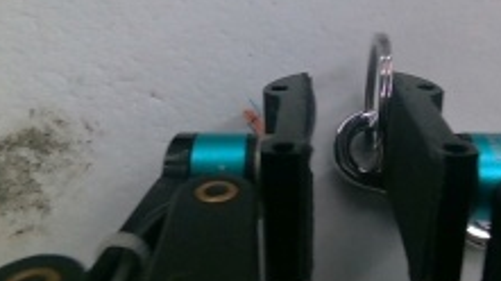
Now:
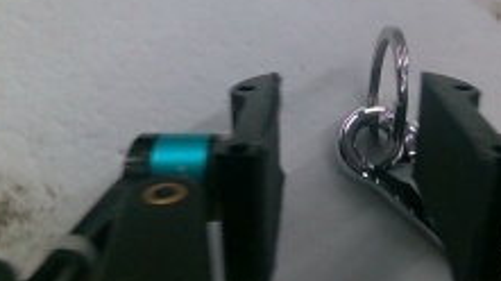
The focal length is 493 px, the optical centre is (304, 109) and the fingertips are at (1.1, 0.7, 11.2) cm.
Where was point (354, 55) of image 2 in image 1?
[374, 18]
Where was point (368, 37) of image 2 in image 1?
[386, 3]
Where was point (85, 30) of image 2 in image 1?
out of view
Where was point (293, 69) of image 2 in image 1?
[316, 28]
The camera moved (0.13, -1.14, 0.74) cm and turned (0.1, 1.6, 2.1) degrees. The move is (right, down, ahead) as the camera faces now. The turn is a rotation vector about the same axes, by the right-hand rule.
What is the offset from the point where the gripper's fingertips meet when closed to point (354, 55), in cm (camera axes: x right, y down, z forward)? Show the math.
In image 1: (374, 18)
Lens distortion: small
Without the rotation = (374, 18) rotated by (-0.1, -1.6, -2.1) degrees = (357, 17)
Parallax in y = 17 − 55 = -38 px
Pixels from centre = 17 − 109 = -92 px
Depth = (focal length × move down − pixels from centre × move ahead) ÷ parallax = (493 × (-1.14) − (-92) × 0.74) ÷ (-38) = (-562.02 − (-68.08)) ÷ (-38) = -493.94 ÷ (-38) = 13.0 cm
Right of the camera = (x − centre x) × depth ÷ focal length = (354 − 304) × 13.0 ÷ 493 = 1.3 cm
Down from the camera = (y − centre y) × depth ÷ focal length = (55 − 109) × 13.0 ÷ 493 = -1.4 cm
From the fingertips = (right, down, depth) − fingertips = (1.3, -1.4, 13.0) − (1.1, 0.7, 11.2) = (0.2, -2.1, 1.8) cm
Is that point where the fingertips would close? no
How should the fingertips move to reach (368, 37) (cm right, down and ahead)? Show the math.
In image 1: (386, 3)
Lens distortion: small
Without the rotation = (386, 3) rotated by (-0.1, -1.6, -2.1) degrees = (368, 2)
Parallax in y = 2 − 37 = -35 px
Pixels from centre = 2 − 109 = -107 px
Depth = (focal length × move down − pixels from centre × move ahead) ÷ parallax = (493 × (-1.14) − (-107) × 0.74) ÷ (-35) = (-562.02 − (-79.18)) ÷ (-35) = -482.84 ÷ (-35) = 13.8 cm
Right of the camera = (x − centre x) × depth ÷ focal length = (368 − 304) × 13.8 ÷ 493 = 1.8 cm
Down from the camera = (y − centre y) × depth ÷ focal length = (37 − 109) × 13.8 ÷ 493 = -2.0 cm
From the fingertips = (right, down, depth) − fingertips = (1.8, -2.0, 13.8) − (1.1, 0.7, 11.2) = (0.7, -2.7, 2.6) cm
Is that point where the fingertips would close? no
